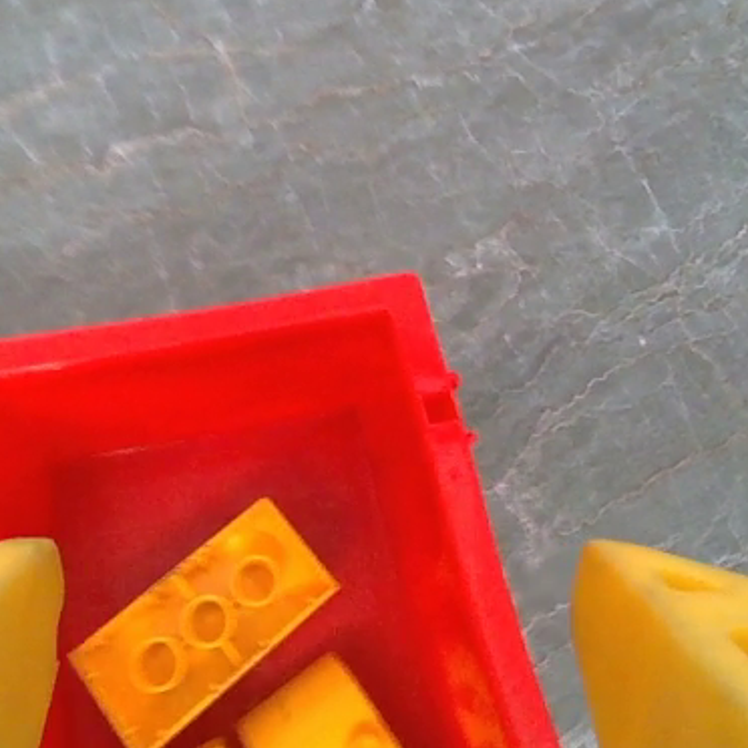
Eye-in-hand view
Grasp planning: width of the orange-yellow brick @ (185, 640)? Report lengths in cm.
3.1 cm

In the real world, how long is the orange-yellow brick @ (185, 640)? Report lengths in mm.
63 mm

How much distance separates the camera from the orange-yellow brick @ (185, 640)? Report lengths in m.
0.199 m

